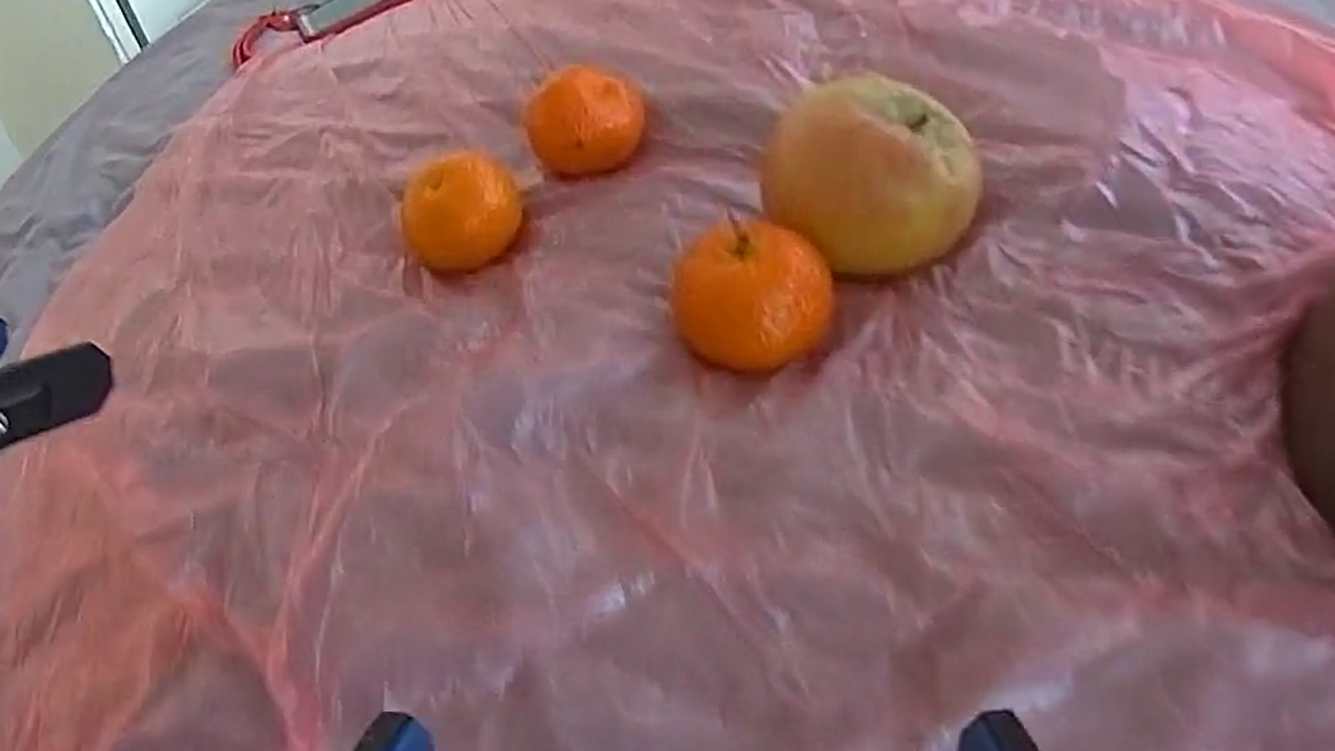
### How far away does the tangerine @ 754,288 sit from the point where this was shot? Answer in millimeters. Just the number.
234

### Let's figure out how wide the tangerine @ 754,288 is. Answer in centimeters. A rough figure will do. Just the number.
5

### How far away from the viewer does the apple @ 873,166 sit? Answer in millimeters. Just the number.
236

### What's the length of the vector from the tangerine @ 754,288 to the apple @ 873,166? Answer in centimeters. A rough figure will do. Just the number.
6

